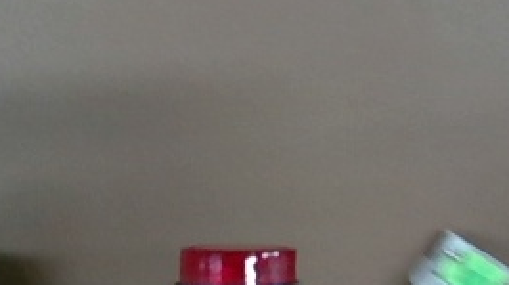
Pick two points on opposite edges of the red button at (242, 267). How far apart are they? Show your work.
Actual size ≈ 2.3 cm
Edge pixels: (180, 267), (295, 267)
Size in pixels = 295 - 180 = 115 px
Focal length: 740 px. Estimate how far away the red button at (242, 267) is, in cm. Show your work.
Depth = focal length · actual size / size in pixels = 740 · 2.3 / 115 = 14.8 cm
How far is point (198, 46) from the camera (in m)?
0.37
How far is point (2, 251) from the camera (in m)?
0.40
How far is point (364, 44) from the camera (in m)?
0.37
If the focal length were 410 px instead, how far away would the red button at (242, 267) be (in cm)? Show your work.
Depth = focal length · actual size / size in pixels = 410 · 2.3 / 115 = 8.2 cm
